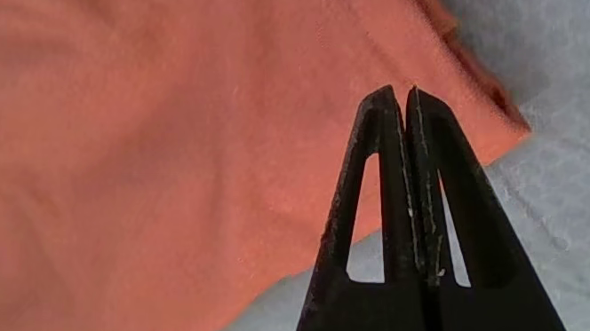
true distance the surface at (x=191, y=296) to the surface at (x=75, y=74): 10.3 cm.
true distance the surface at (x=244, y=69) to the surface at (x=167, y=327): 13.3 cm.
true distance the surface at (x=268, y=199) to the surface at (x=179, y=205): 4.2 cm.
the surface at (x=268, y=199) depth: 21.5 cm.
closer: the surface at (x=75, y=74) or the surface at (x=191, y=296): The surface at (x=75, y=74).
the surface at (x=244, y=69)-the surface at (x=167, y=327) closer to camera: The surface at (x=244, y=69).
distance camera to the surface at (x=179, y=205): 23.6 cm.
